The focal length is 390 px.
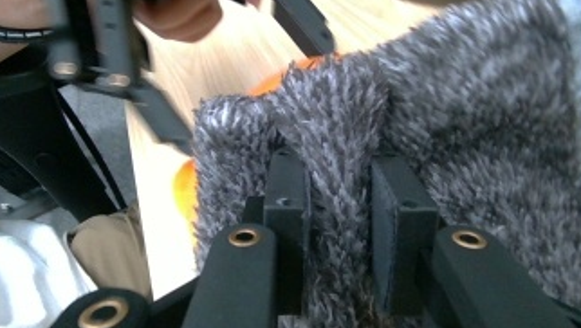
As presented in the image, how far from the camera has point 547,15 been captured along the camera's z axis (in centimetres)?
8.4

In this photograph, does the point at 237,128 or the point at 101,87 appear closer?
the point at 237,128

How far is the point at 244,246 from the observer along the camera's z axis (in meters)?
0.07

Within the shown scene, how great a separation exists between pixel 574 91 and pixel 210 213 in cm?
9.0

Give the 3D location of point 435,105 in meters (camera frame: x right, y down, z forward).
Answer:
(0.034, -0.014, 0.090)

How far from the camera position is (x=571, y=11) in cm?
8.4

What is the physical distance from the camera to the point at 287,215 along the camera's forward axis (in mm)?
72

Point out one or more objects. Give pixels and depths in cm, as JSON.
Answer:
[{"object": "fuzzy cloth", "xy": [470, 92], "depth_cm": 8.9}]

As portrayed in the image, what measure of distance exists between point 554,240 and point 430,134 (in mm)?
41

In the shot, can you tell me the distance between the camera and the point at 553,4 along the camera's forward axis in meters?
0.09

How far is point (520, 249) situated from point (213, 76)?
298 millimetres

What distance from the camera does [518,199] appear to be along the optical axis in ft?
0.31

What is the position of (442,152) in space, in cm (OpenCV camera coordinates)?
(3.7, -0.3, 9.4)

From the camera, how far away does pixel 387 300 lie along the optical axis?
78 millimetres

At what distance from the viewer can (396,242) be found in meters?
0.07

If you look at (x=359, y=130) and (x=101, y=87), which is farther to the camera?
(x=101, y=87)

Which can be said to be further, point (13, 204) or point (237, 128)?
point (13, 204)

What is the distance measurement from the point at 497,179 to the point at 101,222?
1.246ft
